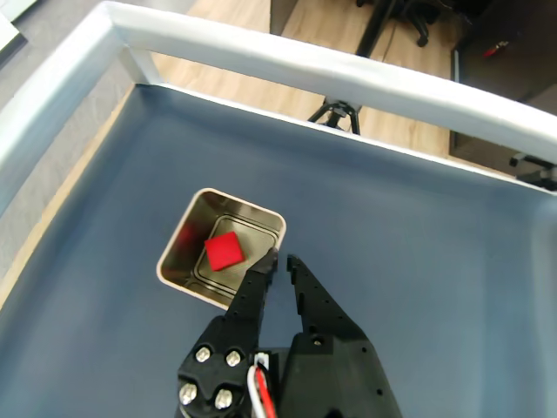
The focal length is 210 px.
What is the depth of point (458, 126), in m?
0.220
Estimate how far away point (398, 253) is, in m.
0.252
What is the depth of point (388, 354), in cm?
21.3
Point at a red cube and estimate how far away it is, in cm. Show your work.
Position in the image: (223, 248)
Endpoints: (207, 256), (239, 246)
Apparent size = √((239 - 207)² + (256 - 246)²) = 34 px
Real size ≈ 3.5 cm
Depth = focal length · real size / apparent size = 210 · 3.5 / 34 = 21.6 cm
